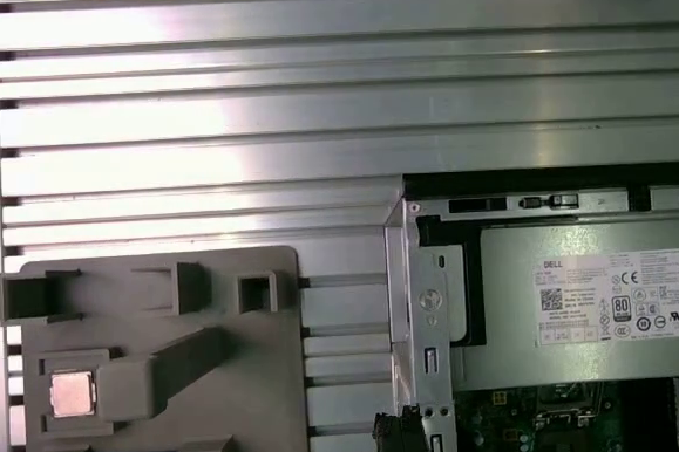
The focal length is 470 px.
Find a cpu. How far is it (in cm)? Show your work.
Location: (72, 394)
Opposite edges: (71, 373), (74, 416)
Apparent span = sqrt((74 - 71)^2 + (416 - 373)^2) = 43 px
Real span ≈ 3.3 cm
Distance = focal length * real span / apparent span = 470 * 3.3 / 43 = 36.1 cm
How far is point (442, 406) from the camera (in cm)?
20.4
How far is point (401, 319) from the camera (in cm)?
36.6
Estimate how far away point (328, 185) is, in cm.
37.9
